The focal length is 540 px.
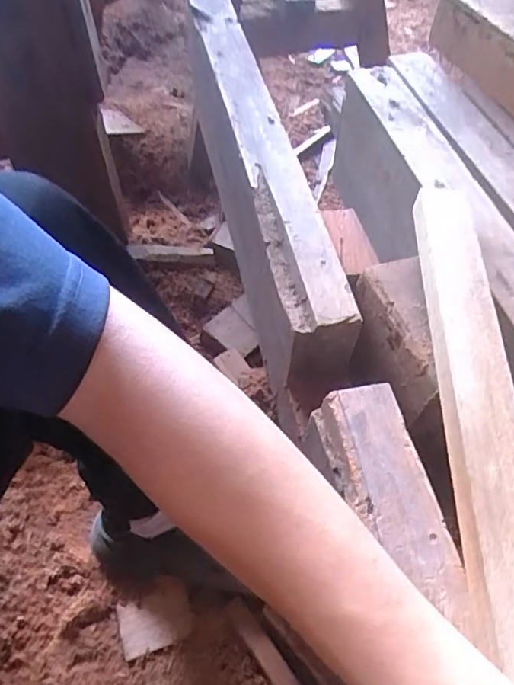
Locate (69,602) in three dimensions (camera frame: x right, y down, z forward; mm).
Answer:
(-223, 310, 643)

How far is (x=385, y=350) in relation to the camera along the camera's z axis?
42.6 centimetres

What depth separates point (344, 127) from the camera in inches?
24.60

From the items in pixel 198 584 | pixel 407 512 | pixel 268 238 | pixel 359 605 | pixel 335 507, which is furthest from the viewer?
pixel 198 584

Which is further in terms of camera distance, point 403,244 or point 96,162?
point 96,162

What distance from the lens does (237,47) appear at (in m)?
0.63

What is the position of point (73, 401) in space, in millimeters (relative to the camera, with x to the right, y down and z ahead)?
(-87, 28, 256)

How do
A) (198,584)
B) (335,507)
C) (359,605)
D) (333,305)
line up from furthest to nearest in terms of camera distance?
(198,584)
(333,305)
(335,507)
(359,605)

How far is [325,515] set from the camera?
23.5 cm

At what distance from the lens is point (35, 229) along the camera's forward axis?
0.26 metres

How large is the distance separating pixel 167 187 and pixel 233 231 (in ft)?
2.33

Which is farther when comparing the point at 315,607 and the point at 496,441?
the point at 496,441

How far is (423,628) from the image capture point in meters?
0.22

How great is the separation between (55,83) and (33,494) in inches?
22.09

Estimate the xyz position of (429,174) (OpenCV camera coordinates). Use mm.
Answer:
(153, -150, 482)

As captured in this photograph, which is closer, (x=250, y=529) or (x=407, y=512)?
(x=250, y=529)

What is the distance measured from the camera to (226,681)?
1.914ft

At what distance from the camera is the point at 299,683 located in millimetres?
573

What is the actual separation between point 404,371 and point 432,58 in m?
0.41

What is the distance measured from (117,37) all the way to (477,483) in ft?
5.79

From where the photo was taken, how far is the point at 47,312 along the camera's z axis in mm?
238

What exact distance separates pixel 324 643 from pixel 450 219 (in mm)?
331

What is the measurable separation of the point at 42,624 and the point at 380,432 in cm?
52.1
